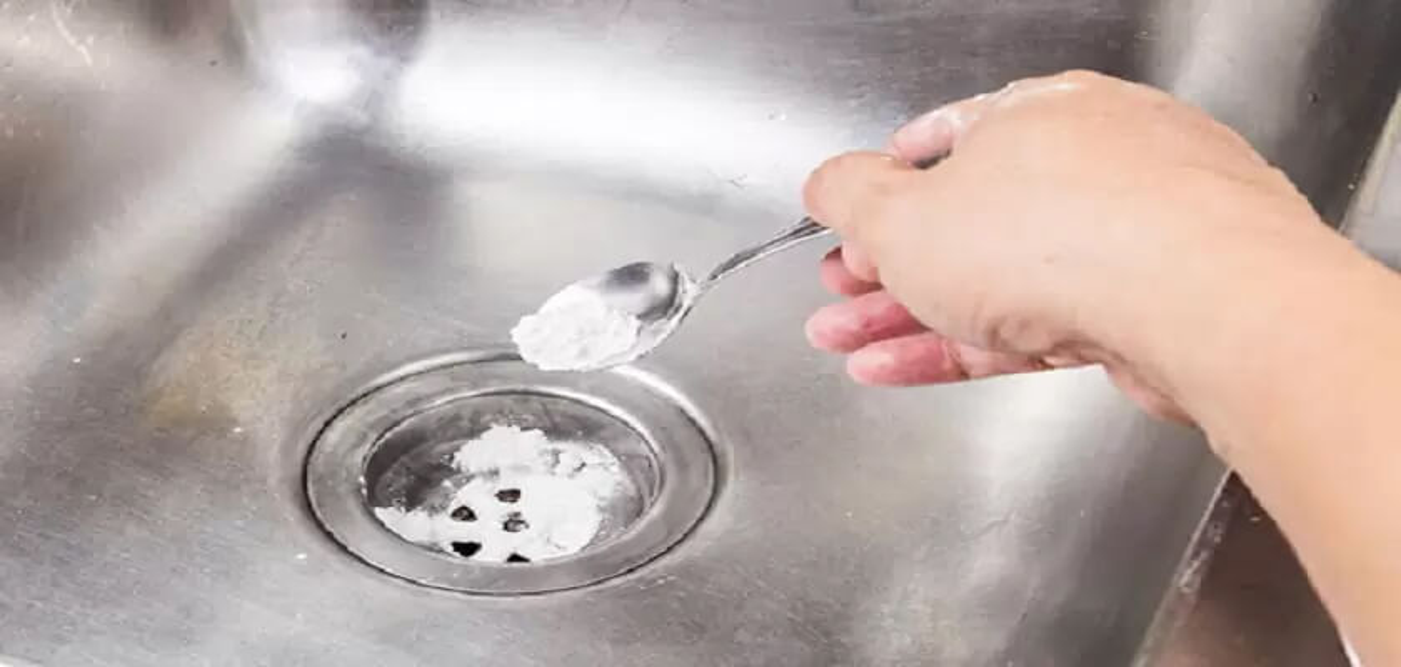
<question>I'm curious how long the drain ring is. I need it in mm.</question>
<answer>I'd say 109 mm.</answer>
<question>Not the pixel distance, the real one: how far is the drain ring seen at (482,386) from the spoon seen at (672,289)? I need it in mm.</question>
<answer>Straight line: 60 mm.</answer>
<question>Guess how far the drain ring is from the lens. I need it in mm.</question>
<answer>The drain ring sits about 735 mm away.</answer>
